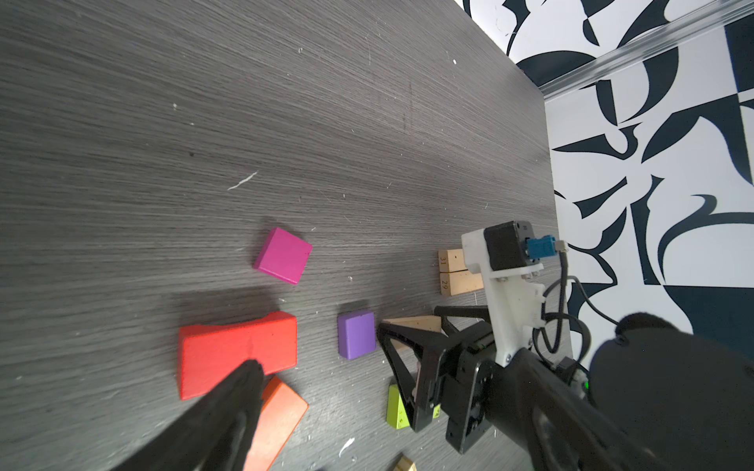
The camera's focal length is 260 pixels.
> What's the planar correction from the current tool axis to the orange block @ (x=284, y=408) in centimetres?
Left by 6.7 cm / down by 9.3 cm
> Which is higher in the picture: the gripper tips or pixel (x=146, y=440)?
The gripper tips
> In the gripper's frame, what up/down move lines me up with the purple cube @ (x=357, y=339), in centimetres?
Down by 9.0 cm
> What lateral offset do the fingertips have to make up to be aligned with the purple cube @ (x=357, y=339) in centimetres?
Left by 2.2 cm
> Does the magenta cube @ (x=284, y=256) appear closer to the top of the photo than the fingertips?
Yes
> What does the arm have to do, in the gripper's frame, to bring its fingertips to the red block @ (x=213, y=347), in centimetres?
Left by 9.3 cm / down by 3.2 cm / forward by 4.0 cm
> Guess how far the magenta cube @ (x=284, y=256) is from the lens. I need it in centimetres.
18.7 cm
